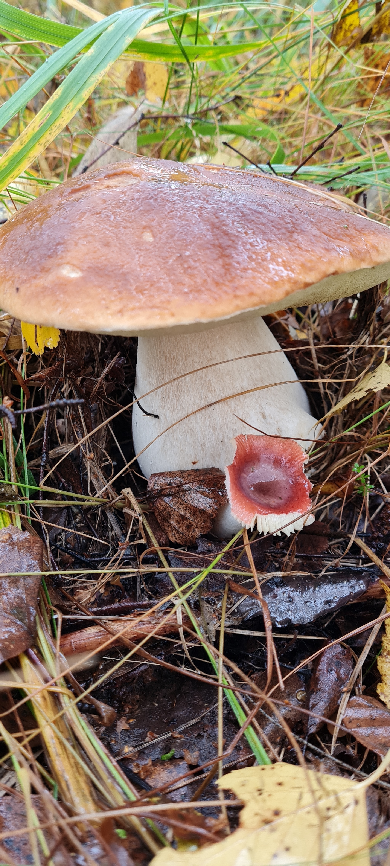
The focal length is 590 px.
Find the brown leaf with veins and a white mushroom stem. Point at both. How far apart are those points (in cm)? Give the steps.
Brown leaf with veins: at (328, 683), depth ≈ 21.2 cm
White mushroom stem: at (210, 388), depth ≈ 25.3 cm
Gap in the image plane ≈ 11.7 cm
Depth gap = 25.3 - 21.2 = 4.1 cm
Total distance = √(gap in the image plane² + depth gap²) = √(11.7² + 4.1²) = 12.4 cm
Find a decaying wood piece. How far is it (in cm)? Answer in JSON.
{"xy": [118, 624], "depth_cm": 21.6}
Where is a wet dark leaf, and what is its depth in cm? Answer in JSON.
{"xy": [306, 598], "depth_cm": 22.9}
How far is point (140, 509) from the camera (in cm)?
25.8
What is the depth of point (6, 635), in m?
0.19
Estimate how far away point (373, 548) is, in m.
0.25
